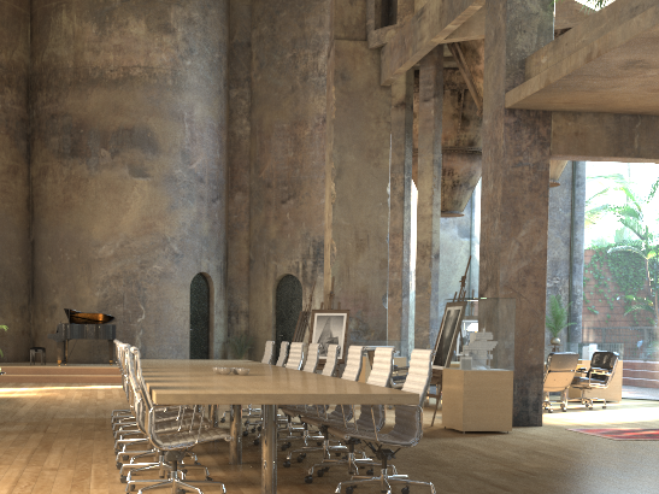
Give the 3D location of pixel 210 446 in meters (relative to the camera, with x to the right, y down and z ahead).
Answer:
(-1.17, 1.95, 10.20)

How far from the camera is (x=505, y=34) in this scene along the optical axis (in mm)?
13381

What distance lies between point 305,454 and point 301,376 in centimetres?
95

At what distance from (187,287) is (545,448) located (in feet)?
54.3

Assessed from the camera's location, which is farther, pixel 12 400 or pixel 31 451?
pixel 12 400

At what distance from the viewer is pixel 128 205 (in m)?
25.5

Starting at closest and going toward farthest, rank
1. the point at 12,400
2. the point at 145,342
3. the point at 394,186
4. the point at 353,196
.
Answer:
1. the point at 12,400
2. the point at 353,196
3. the point at 394,186
4. the point at 145,342

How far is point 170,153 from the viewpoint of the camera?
25999mm

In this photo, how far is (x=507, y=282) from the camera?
13150mm

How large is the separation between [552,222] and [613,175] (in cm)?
2087

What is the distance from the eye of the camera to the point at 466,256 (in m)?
29.3

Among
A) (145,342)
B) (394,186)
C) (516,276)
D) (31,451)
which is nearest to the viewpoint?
(31,451)

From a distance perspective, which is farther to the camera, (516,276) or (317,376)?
(516,276)

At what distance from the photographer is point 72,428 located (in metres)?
11.9

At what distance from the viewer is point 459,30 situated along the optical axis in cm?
1716

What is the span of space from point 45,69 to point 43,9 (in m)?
1.44

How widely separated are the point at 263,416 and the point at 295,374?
2.19m

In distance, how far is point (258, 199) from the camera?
91.0 ft

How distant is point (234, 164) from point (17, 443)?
18.5 meters

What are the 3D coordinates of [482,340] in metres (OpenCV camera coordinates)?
(4.04, 2.49, 28.20)

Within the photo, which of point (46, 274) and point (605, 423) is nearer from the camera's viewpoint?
point (605, 423)

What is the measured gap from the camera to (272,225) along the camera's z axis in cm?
2725

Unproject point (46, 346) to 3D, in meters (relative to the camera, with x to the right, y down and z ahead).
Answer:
(-7.01, 2.44, 25.85)
